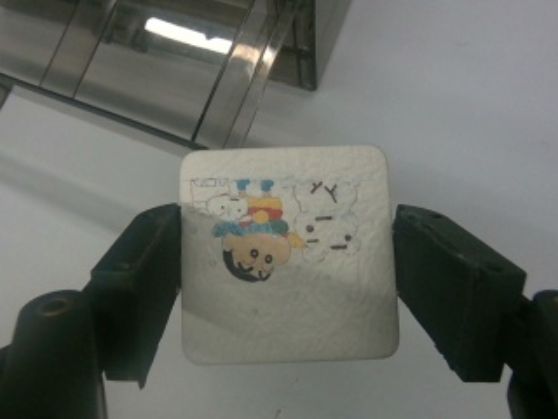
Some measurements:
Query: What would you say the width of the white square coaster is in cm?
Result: Approx. 4.8 centimeters
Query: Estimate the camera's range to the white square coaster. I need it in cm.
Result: Approx. 8.5 centimeters
